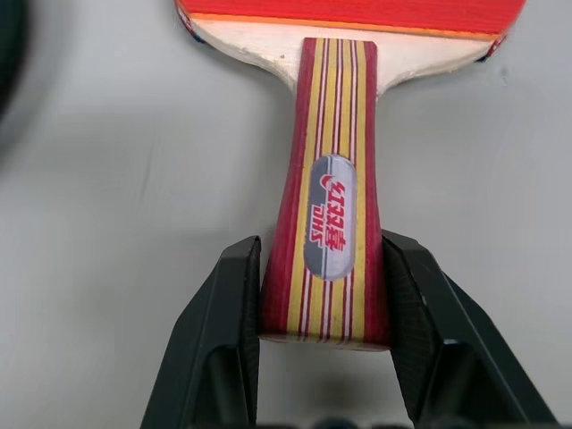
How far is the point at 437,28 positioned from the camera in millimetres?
116

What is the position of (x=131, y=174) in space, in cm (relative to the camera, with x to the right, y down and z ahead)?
(-5.1, -1.3, 12.0)

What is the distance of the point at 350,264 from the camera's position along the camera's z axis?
79mm

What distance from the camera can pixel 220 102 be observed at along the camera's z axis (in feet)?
0.437

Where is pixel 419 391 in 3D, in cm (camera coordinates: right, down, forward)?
(2.6, 3.3, 6.5)

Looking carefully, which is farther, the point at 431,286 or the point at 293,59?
the point at 293,59

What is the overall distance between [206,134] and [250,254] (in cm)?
6.5

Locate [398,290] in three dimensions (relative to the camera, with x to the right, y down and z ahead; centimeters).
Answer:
(2.5, 1.6, 7.5)

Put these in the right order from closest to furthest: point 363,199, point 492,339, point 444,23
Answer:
point 492,339, point 363,199, point 444,23

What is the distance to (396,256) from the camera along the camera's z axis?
7.7 centimetres

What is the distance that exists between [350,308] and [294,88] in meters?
0.071

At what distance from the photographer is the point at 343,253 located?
0.079m

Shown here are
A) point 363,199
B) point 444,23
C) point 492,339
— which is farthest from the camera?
point 444,23

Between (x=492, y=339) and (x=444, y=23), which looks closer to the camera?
(x=492, y=339)

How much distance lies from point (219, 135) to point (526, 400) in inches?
4.40

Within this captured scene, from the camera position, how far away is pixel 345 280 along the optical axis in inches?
3.03

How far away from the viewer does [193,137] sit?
0.127 meters

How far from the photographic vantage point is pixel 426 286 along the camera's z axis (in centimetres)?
6.8

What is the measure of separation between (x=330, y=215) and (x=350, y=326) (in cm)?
2.5

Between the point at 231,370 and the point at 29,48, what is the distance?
144mm

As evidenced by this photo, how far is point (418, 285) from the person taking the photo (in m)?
0.068

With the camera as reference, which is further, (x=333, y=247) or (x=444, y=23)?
(x=444, y=23)

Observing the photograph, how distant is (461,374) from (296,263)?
0.038 m
